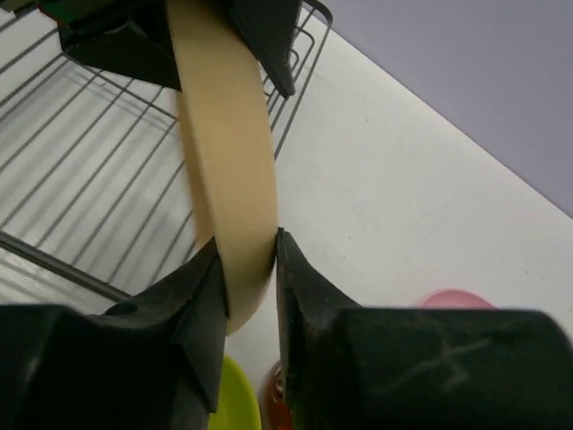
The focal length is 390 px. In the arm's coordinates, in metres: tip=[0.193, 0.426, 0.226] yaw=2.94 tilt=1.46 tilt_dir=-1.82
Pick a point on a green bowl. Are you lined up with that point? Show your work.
Green bowl: pixel (237, 407)
Where the gripper would land, going straight down: (253, 240)
Gap right in the image ≈ 0.048 m, ignoring height (the point only appears left of the landing spot because of the viewpoint)
Gap up in the image ≈ -0.046 m
Image right, in the arm's axes = (cos(yaw), sin(yaw)) = (cos(2.94), sin(2.94)) = (-0.980, 0.200)
Image up, in the arm's axes = (-sin(yaw), cos(yaw)) = (-0.200, -0.980)
Move = gap right · image right + gap up · image up = 0.048 · (-0.980, 0.200) + (-0.046) · (-0.200, -0.980) = (-0.038, 0.055) m
Goal = tip + move = (0.193, 0.426) + (-0.038, 0.055) = (0.155, 0.481) m
Distance to move = √((-0.038)² + 0.055²) = 0.067 m
Lined up (within 0.02 m)? 0.067 ≥ 0.02, so no
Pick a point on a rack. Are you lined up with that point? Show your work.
Rack: pixel (66, 175)
Where the gripper would land, going straight down: (253, 240)
Gap right in the image ≈ -0.116 m
Gap up in the image ≈ 0.140 m
Image right, in the arm's axes = (cos(yaw), sin(yaw)) = (cos(2.94), sin(2.94)) = (-0.980, 0.200)
Image up, in the arm's axes = (-sin(yaw), cos(yaw)) = (-0.200, -0.980)
Move = gap right · image right + gap up · image up = -0.116 · (-0.980, 0.200) + 0.140 · (-0.200, -0.980) = (0.086, -0.160) m
Goal = tip + move = (0.193, 0.426) + (0.086, -0.160) = (0.279, 0.266) m
Distance to move = √(0.086² + (-0.160)²) = 0.182 m
Lined up (within 0.02 m)? 0.182 ≥ 0.02, so no
